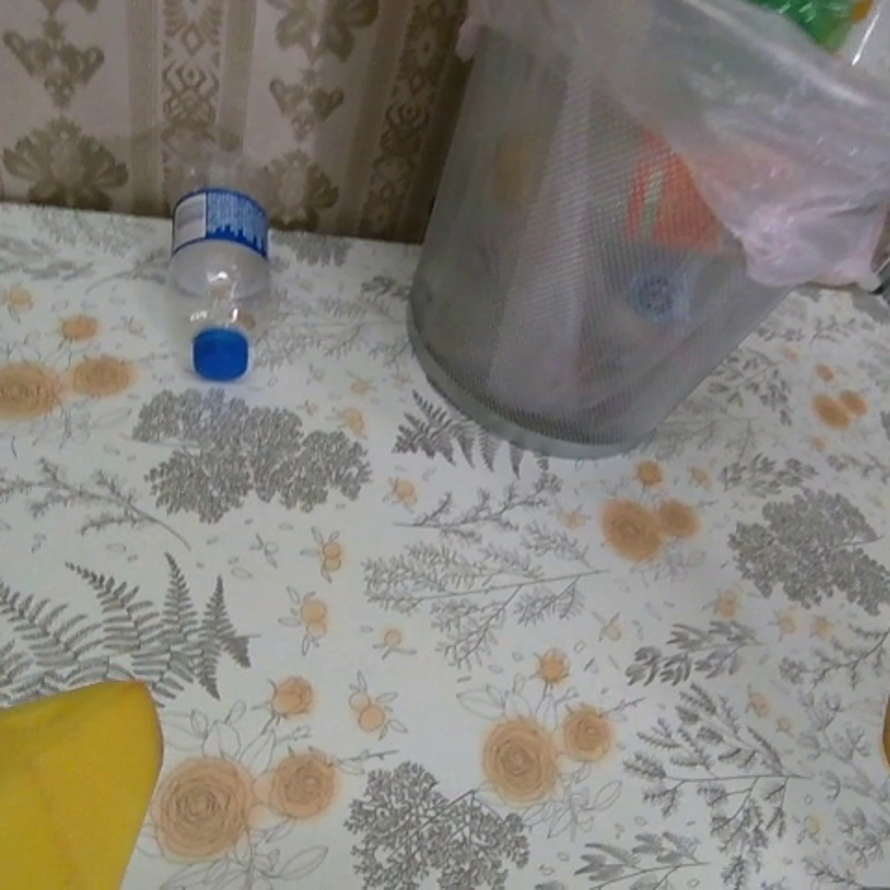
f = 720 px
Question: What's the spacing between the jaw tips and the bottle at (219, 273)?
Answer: Roughly 0.391 m.

